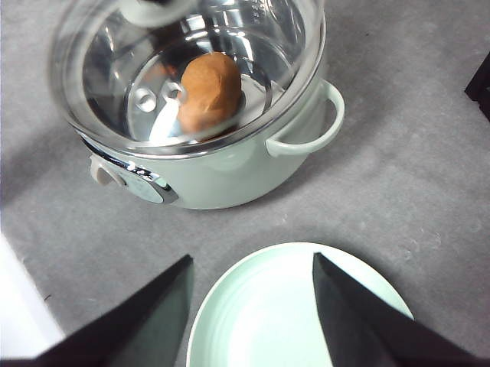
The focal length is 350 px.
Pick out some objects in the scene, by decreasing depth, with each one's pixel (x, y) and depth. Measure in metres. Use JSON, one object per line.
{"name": "glass pot lid", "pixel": [144, 76], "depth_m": 0.404}
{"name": "light green electric pot", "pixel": [117, 66], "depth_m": 0.371}
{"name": "light green plate", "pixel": [262, 312], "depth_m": 0.330}
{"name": "brown potato", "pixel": [211, 82], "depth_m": 0.321}

